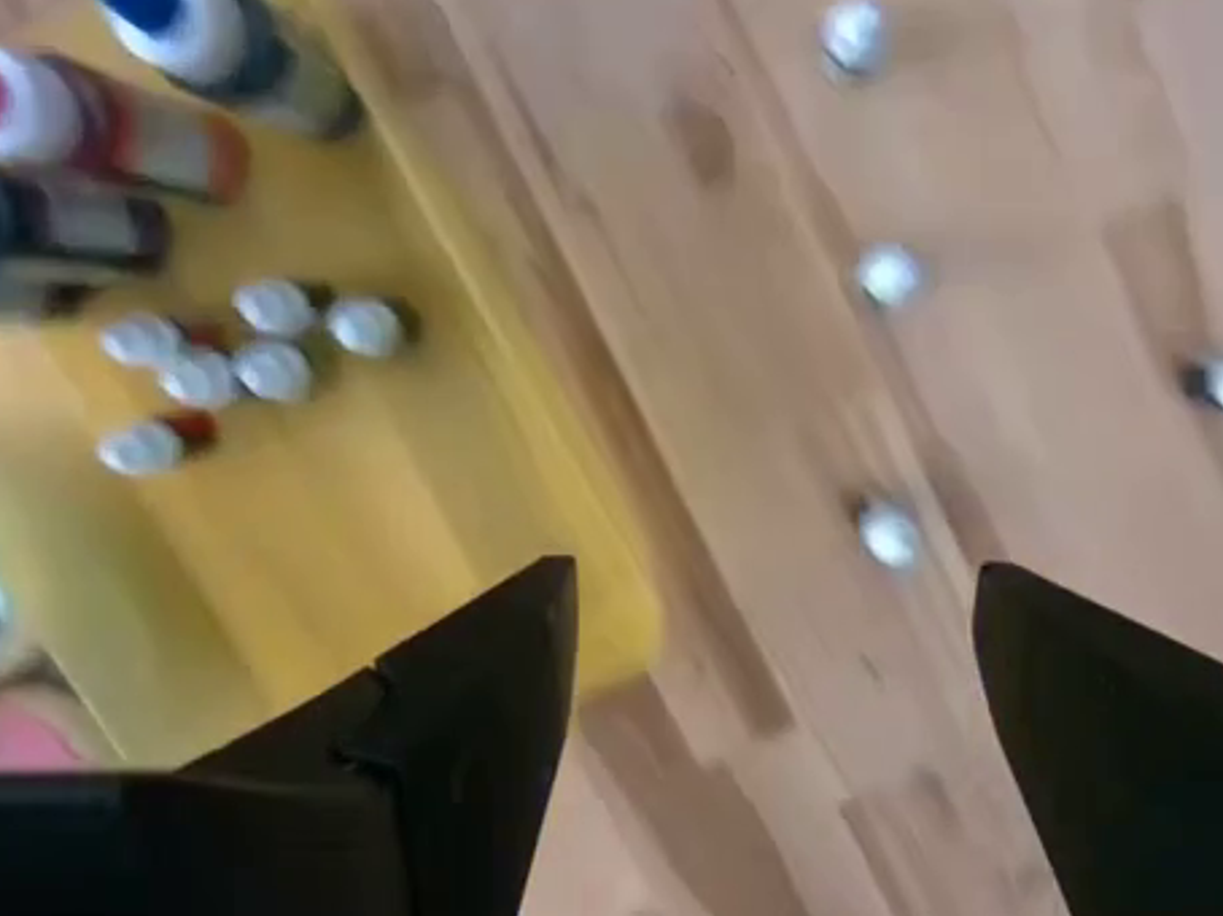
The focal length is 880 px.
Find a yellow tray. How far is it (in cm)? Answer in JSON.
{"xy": [214, 583], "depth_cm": 34.4}
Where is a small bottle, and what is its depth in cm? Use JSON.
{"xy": [28, 109], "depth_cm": 22.2}
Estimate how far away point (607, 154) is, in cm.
31.6
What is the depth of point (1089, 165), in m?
0.314
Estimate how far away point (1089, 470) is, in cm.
33.3
